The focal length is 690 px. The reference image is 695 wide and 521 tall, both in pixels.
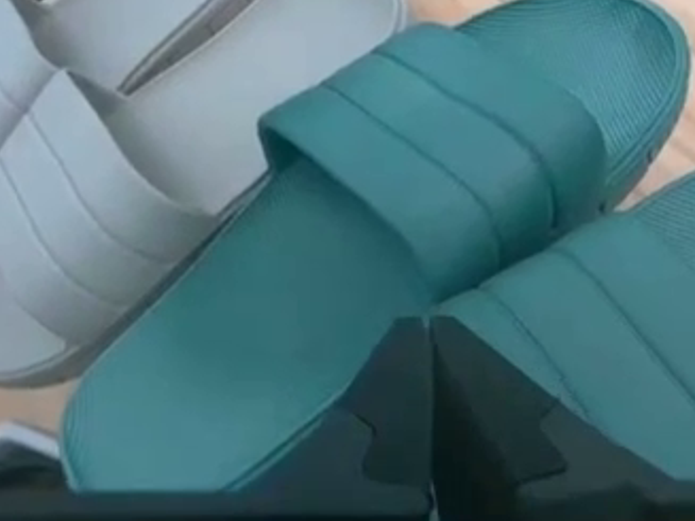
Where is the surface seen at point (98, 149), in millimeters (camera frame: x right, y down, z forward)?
(-95, -43, 264)

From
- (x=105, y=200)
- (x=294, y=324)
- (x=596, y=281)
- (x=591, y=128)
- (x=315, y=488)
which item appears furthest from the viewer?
(x=105, y=200)

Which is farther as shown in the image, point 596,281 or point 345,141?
point 345,141

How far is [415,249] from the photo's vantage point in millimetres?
196

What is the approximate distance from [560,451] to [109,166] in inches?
9.04

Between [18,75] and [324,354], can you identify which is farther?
[18,75]

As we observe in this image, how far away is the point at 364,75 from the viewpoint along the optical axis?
238 mm

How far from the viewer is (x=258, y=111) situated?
0.287 meters

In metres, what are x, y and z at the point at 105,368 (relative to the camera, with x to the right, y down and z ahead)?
(-0.088, 0.039, 0.255)

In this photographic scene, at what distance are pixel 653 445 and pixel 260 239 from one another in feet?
0.490

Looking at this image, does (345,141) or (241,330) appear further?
(241,330)

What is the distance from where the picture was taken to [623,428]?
0.159 metres

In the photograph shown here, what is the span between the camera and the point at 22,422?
491 mm

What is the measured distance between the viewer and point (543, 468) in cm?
6.2

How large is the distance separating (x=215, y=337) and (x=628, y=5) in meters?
0.189

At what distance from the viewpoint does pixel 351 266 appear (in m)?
0.235

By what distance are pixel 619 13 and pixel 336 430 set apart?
223 millimetres

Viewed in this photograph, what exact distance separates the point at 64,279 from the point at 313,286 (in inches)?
3.88

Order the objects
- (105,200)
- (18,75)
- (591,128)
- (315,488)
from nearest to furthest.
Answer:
(315,488)
(591,128)
(105,200)
(18,75)

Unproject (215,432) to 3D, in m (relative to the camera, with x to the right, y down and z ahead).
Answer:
(-0.043, 0.056, 0.229)

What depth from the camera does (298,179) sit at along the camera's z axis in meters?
0.259

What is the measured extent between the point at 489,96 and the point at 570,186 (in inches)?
1.49

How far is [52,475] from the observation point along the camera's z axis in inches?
12.08
